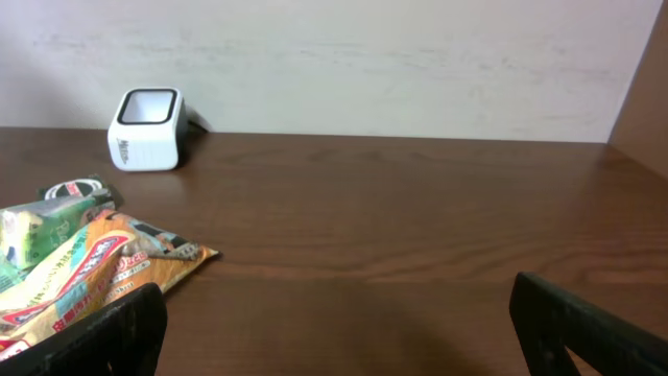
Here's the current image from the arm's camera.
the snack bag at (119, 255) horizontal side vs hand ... left
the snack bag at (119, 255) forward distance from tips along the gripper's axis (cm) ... 15.7
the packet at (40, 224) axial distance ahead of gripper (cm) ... 18.5
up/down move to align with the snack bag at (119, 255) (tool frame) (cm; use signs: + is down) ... 9.7
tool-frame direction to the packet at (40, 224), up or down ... down
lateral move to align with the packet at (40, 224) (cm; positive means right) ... -26.2
